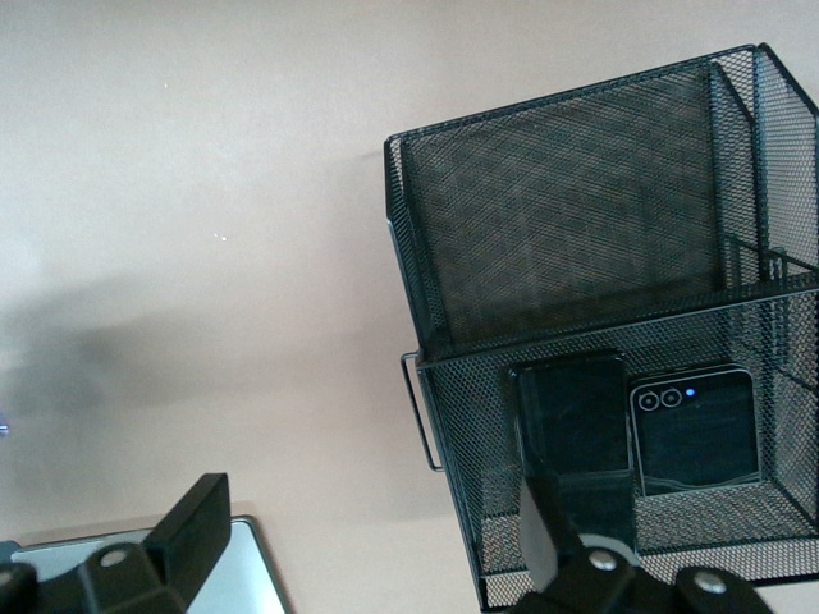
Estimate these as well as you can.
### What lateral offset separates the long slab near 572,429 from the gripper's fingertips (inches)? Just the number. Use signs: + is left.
-4.5

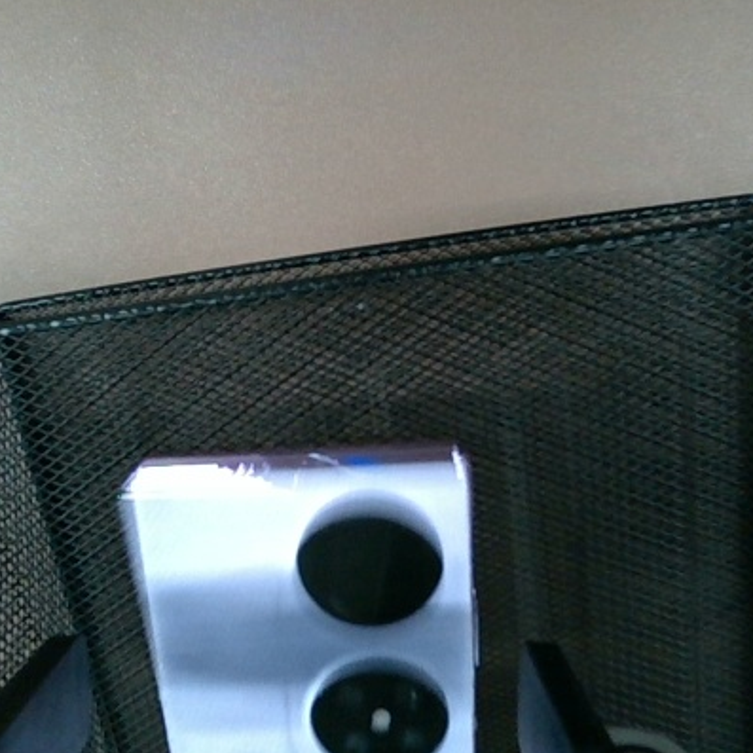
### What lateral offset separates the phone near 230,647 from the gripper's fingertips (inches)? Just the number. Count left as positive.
+0.7

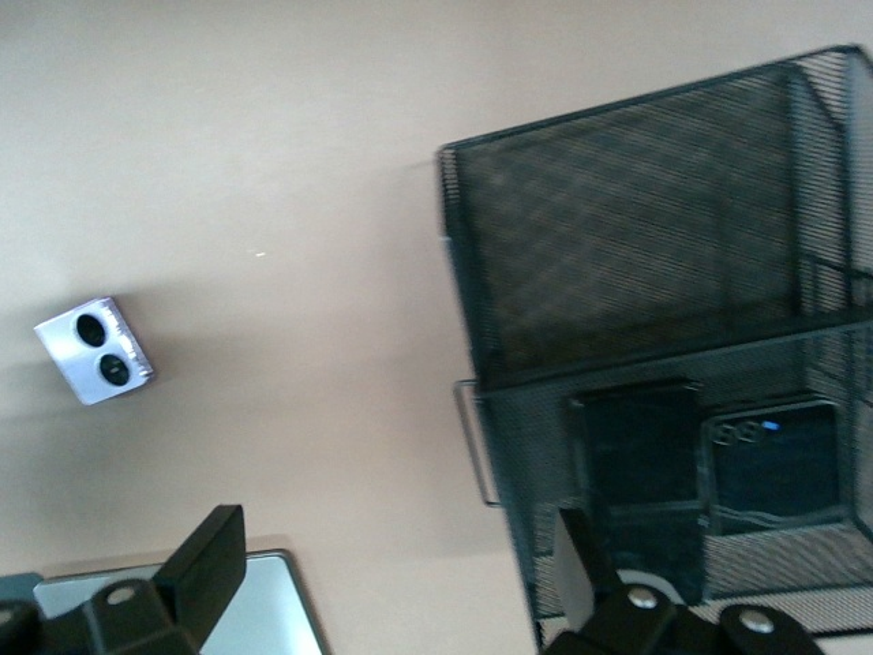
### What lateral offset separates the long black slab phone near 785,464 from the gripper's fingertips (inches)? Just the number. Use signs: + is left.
-8.2

